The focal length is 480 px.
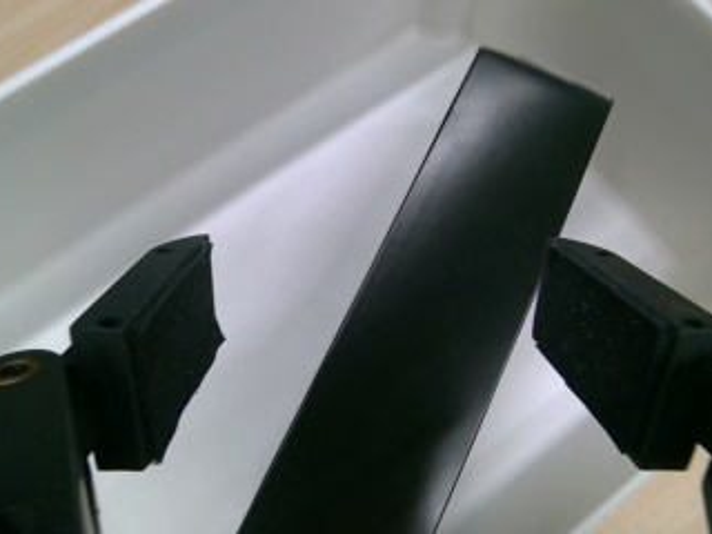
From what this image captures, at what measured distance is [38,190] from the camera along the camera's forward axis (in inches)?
6.70

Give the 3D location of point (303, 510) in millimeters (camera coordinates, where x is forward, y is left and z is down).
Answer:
(132, 14, 67)

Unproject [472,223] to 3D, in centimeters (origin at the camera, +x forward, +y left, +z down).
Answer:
(15.0, -3.6, -1.3)

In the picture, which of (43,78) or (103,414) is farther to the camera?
(43,78)

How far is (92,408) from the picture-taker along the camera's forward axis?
0.07 m

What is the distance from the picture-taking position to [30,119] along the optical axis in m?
0.15

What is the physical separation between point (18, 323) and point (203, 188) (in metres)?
0.10

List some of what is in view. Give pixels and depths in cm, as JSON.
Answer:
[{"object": "box", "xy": [441, 310], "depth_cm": 14.4}]

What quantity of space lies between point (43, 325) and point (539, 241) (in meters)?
0.20

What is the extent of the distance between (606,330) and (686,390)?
0.58 inches

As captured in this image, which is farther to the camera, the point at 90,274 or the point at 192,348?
the point at 90,274

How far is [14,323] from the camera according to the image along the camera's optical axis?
0.20 m

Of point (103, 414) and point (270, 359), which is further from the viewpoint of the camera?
point (270, 359)

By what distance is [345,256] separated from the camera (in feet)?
0.68

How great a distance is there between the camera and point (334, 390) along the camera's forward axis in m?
0.14

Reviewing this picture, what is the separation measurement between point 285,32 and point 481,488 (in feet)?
0.62

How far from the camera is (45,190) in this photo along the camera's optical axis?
0.17m

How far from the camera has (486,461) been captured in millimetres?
186
